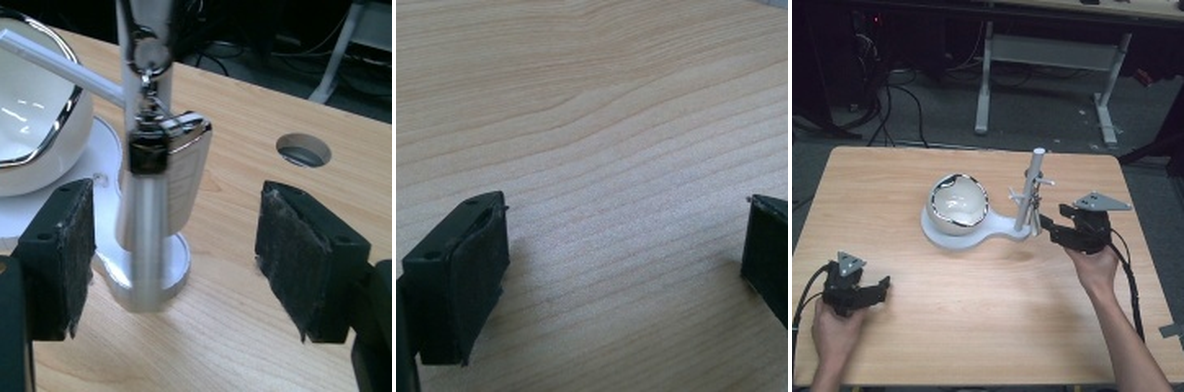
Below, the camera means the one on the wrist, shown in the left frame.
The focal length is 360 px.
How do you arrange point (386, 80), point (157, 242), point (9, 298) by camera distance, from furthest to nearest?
point (386, 80)
point (157, 242)
point (9, 298)

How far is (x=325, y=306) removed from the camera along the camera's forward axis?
3.20 inches

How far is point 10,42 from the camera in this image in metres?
0.116

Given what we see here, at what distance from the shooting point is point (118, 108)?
37.5 centimetres

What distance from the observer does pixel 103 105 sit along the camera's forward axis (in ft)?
1.235

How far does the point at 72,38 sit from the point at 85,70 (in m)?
0.415

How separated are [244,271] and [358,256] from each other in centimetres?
18.0

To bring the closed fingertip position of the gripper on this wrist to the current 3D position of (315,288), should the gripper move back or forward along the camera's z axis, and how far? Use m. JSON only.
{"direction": "back", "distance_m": 0.030}

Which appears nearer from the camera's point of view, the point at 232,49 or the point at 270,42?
the point at 270,42

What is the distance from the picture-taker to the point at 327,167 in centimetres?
33.5

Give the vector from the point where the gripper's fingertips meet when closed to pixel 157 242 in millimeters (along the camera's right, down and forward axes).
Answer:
(-9, 12, 30)

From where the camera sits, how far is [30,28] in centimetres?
23.7

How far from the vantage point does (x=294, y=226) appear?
0.090 m

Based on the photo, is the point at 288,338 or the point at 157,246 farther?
the point at 288,338

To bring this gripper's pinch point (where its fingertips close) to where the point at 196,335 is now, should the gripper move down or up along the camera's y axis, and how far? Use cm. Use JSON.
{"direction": "down", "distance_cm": 7.9}

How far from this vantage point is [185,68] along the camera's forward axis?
0.446 meters

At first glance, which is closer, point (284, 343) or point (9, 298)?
point (9, 298)

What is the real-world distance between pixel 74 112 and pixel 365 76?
189.8 cm

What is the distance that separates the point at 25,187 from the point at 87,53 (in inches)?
11.42

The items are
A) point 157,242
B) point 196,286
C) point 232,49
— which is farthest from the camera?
point 232,49

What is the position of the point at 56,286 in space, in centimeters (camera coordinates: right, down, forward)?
(-3.0, 1.9, 7.2)

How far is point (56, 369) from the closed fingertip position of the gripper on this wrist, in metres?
0.146

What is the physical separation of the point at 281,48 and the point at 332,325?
207.0 centimetres

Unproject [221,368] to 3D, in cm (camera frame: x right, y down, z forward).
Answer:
(1.4, 9.9, 20.8)

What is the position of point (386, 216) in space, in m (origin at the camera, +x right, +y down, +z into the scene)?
(0.148, 0.016, 0.301)

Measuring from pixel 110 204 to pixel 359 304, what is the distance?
0.213 meters

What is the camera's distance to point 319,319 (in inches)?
3.25
